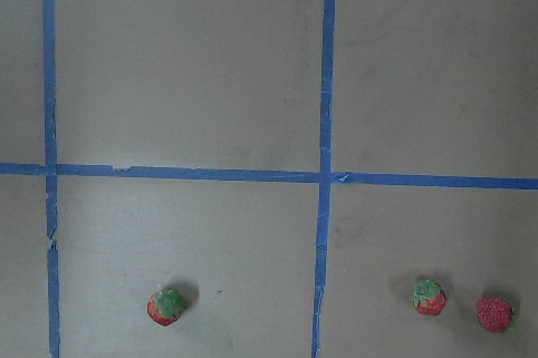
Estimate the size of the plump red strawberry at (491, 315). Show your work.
Physical size ≈ 3.2 cm
Endpoints: (478, 315), (514, 315)
Apparent size = 514 - 478 = 36 px
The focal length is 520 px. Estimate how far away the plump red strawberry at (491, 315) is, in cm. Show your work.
Distance = focal length · physical size / apparent size = 520 · 3.2 / 36 = 46.2 cm
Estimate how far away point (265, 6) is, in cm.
45.2
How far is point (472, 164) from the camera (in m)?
0.474
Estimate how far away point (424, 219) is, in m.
0.479
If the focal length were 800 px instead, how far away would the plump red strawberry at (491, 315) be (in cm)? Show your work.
Distance = focal length · physical size / apparent size = 800 · 3.2 / 36 = 71.1 cm
